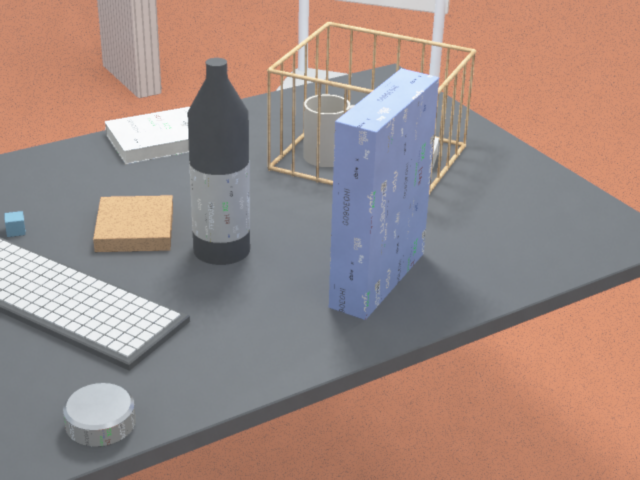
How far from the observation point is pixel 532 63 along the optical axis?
14.287 feet

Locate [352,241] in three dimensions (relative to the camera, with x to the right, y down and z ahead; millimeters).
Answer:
(44, 2, 1478)

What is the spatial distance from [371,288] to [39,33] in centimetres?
335.3

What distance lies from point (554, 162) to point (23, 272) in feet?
3.106

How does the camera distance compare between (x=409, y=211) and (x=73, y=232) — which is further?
(x=73, y=232)

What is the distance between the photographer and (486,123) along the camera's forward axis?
207.7 centimetres

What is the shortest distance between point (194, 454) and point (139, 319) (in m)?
1.003

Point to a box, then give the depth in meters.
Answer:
(134, 224), 1.689 meters

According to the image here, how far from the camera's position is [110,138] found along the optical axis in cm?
198.1

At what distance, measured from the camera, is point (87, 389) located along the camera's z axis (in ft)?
4.397

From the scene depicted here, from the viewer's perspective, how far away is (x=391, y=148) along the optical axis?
1437 millimetres

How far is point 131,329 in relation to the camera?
58.07 inches

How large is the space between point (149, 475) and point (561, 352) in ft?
3.578

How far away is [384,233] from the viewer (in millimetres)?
1504

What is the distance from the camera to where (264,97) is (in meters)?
2.152

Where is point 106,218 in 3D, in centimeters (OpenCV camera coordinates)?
(-33.4, -3.4, 170.2)

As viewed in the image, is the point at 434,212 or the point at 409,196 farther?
the point at 434,212

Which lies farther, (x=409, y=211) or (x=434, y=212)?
(x=434, y=212)
